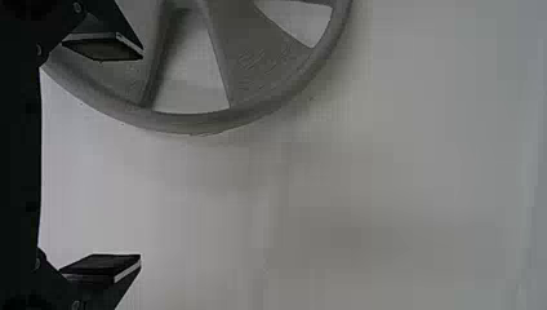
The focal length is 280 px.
distance from camera to the spot at <196, 208>? Answer: approx. 0.268 metres
Please tell me the depth of the spot at <474, 226> as seen from the camera. Answer: approx. 0.296 metres
how far away is the spot at <232, 173> from the camera in this shot Answer: approx. 0.272 metres
I'd like the distance from the camera to the spot at <71, 271>. Answer: approx. 0.116 metres
I want to know how far the spot at <152, 256> is from the camera. Answer: approx. 0.264 metres
For this image, determine the depth of the spot at <314, 204>. Answer: approx. 0.279 metres
